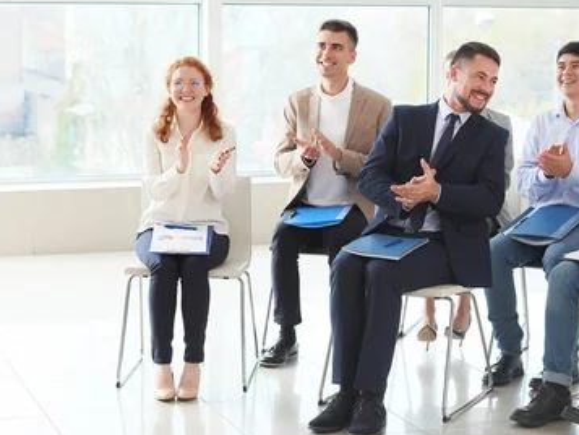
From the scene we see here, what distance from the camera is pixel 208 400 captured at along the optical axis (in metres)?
4.74

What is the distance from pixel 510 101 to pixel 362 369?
18.6 ft

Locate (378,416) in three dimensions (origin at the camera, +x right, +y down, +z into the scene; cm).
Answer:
(28, 63, 427)

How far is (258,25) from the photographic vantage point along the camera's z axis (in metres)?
8.90

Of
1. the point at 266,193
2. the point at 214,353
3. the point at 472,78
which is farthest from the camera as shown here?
the point at 266,193

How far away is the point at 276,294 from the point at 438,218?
3.11ft

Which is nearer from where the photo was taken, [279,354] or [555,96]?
[279,354]

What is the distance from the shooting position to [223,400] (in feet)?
15.5

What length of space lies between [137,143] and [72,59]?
2.24 feet

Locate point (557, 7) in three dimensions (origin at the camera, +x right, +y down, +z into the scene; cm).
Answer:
(192, -150, 961)

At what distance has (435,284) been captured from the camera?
4.45m

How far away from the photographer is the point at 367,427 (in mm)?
4224

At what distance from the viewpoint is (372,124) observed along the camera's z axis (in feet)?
17.4

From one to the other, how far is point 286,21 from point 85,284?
8.81 ft

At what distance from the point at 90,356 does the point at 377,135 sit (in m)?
1.45

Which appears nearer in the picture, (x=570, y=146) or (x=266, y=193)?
(x=570, y=146)

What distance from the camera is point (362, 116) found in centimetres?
531

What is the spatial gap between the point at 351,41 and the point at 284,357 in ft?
4.21

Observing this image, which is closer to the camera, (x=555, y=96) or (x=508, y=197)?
(x=508, y=197)

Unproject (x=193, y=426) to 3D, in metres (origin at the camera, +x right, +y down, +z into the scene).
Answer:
(-0.31, 0.68, 4.40)

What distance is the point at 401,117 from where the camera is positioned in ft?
15.3

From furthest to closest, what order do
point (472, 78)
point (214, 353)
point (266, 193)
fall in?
point (266, 193)
point (214, 353)
point (472, 78)

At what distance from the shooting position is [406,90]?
929cm
